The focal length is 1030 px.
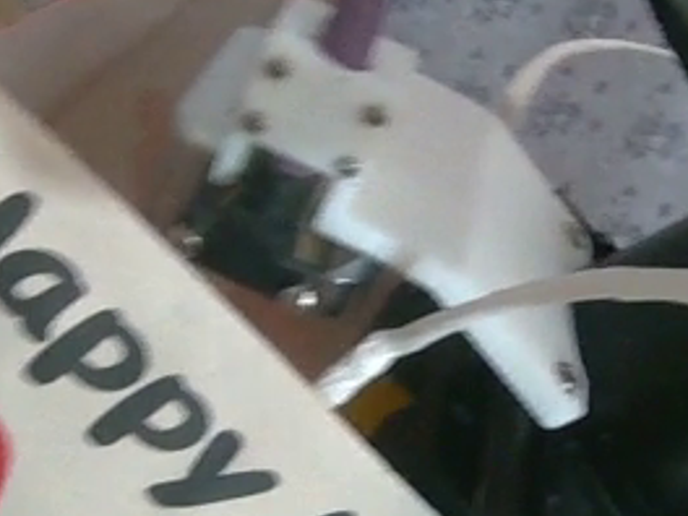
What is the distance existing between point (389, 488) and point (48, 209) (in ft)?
0.21

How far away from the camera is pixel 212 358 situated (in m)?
0.15

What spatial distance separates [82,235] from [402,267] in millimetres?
45

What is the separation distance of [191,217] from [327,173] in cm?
2.3

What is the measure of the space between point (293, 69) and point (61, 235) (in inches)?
1.57

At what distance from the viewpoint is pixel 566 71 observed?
0.86 metres

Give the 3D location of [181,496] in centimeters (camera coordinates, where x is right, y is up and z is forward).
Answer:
(-2.5, -3.7, 15.8)

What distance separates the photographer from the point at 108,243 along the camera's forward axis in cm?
14.3

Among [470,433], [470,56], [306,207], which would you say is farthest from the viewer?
[470,56]

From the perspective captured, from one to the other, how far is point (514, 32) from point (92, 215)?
78.9 cm

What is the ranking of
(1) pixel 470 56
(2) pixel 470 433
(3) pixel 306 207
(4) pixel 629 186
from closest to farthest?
(3) pixel 306 207 < (2) pixel 470 433 < (4) pixel 629 186 < (1) pixel 470 56

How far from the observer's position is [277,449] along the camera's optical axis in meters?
0.15

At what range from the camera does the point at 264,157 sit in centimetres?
14.2

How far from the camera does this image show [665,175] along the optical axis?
808 millimetres

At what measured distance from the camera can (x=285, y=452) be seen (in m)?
0.15

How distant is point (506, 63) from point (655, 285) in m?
0.77

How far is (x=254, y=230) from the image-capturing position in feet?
0.49

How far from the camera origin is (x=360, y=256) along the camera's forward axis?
0.15 metres

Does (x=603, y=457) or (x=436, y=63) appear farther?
(x=436, y=63)

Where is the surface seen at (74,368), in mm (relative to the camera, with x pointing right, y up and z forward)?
(-39, -16, 152)

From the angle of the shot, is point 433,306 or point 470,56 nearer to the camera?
point 433,306

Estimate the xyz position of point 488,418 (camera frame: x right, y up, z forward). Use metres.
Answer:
(0.024, -0.027, 0.169)
